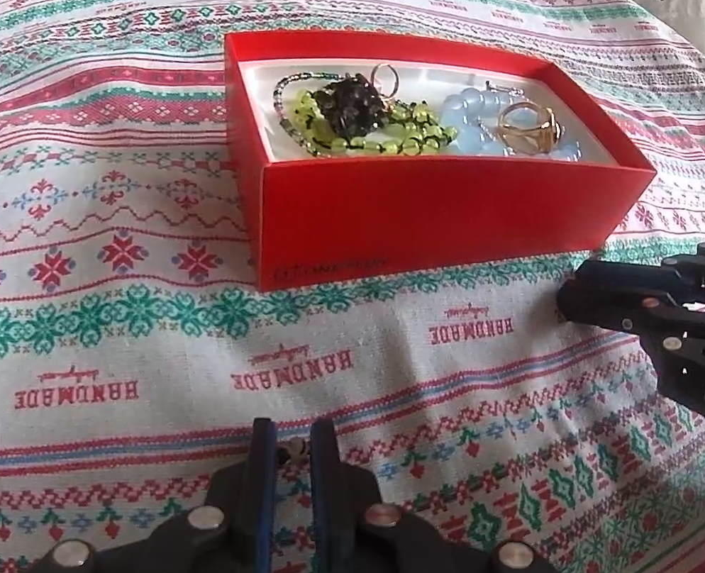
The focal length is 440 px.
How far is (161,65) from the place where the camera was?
20.4 centimetres

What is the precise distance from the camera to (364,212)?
0.439ft

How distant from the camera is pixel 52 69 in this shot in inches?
7.07

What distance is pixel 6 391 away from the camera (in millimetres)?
100

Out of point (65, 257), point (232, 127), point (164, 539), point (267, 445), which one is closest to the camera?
point (164, 539)

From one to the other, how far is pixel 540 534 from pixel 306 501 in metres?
0.08

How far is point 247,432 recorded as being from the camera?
0.12m

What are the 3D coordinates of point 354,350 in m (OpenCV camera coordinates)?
(0.001, 0.021, 0.145)

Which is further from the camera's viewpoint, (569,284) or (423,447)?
(569,284)

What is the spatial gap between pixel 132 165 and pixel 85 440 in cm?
11.1

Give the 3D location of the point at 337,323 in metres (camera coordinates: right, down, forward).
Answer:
(-0.005, 0.013, 0.148)

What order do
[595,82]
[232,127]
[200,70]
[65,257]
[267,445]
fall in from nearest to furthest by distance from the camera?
[267,445], [65,257], [232,127], [200,70], [595,82]

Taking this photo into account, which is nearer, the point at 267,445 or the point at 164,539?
the point at 164,539

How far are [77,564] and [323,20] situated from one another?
0.29m

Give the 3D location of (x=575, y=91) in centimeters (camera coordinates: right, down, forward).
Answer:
(12.3, -10.6, 19.7)

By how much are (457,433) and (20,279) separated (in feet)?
0.52

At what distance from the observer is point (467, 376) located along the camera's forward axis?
148mm

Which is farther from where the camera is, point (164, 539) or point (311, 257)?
point (311, 257)

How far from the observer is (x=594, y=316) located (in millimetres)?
164

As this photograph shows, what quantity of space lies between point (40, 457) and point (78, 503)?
1.8cm

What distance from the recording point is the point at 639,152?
170 mm

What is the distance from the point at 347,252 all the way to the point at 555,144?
11.4 cm

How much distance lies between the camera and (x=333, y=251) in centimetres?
14.6
